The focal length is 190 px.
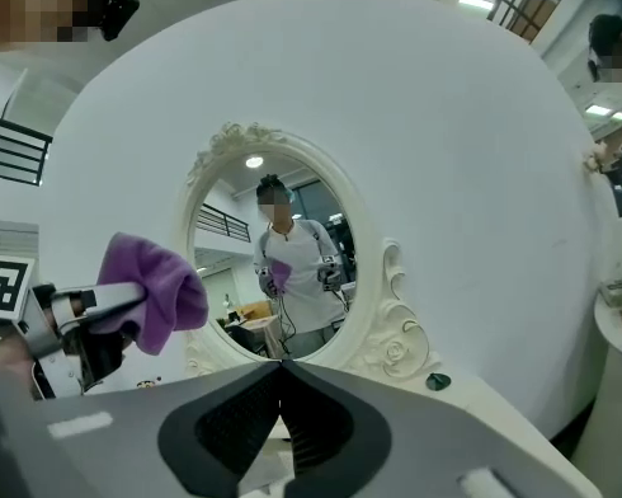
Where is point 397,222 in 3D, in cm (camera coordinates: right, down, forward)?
(19.9, -6.1, 43.1)

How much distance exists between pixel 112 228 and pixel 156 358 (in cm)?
51.8

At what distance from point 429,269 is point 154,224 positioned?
0.768 meters

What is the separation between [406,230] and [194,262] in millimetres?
572

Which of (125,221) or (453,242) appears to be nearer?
(453,242)

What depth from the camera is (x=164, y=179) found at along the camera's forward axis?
49.0cm

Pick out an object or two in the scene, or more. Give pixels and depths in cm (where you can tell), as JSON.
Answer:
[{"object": "cloth", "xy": [152, 290], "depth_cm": 17.4}, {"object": "mirror", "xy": [283, 267]}]

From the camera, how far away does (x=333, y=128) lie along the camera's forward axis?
0.460m

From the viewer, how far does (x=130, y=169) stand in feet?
1.692

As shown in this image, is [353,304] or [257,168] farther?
[257,168]

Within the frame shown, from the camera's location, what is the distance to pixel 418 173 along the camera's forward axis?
435 millimetres

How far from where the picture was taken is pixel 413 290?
0.414 meters

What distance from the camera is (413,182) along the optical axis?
0.435 metres

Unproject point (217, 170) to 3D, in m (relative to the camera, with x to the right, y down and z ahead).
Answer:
(-0.260, -0.230, 0.495)

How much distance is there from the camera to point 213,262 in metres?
0.504

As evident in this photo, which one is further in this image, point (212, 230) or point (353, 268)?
point (212, 230)

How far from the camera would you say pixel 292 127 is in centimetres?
46.4

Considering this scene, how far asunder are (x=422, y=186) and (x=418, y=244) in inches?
5.53
